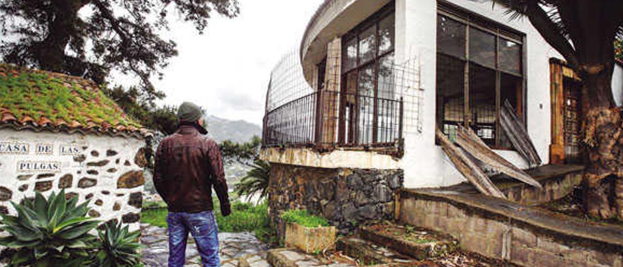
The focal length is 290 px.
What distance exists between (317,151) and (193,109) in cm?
233

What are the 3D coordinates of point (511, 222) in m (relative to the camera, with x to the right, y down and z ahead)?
(2.27, 1.02, 3.32)

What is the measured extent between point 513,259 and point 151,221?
816 centimetres

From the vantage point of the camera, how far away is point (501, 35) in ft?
22.3

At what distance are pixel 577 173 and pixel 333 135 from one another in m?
5.73

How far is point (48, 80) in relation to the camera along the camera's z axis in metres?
4.68

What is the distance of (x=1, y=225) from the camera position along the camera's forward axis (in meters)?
3.38

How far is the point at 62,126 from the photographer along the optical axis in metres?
3.61

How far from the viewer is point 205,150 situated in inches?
113

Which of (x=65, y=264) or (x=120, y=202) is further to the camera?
(x=120, y=202)

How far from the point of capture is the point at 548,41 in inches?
176

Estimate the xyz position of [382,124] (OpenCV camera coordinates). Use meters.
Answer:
(1.32, -0.16, 5.44)

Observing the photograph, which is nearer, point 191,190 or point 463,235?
point 191,190

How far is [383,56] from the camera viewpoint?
6.22 m

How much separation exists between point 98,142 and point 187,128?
1.91m

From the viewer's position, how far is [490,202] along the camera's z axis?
399 cm

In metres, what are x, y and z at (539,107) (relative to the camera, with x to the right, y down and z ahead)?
(5.59, -0.63, 7.20)

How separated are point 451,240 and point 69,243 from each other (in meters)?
4.39

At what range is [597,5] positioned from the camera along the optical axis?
12.7ft

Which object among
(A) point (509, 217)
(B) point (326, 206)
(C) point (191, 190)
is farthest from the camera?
(B) point (326, 206)

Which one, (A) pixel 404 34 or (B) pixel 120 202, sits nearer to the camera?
(B) pixel 120 202

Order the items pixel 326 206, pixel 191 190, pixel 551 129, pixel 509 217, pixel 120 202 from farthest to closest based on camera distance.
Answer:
pixel 551 129
pixel 326 206
pixel 120 202
pixel 509 217
pixel 191 190

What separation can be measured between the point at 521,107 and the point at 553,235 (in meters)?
4.94
